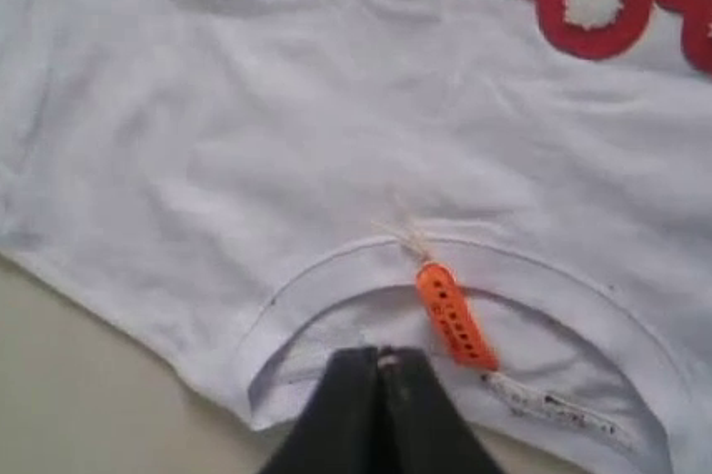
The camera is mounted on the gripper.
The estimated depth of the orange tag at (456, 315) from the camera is 0.314 m.
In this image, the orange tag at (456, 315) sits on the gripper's right.
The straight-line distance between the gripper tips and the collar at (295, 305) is 0.238 m.
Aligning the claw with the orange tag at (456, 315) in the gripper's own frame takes 0.030 m to the right and 0.083 m down.
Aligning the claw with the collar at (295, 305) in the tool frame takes 0.036 m to the left and 0.099 m down.
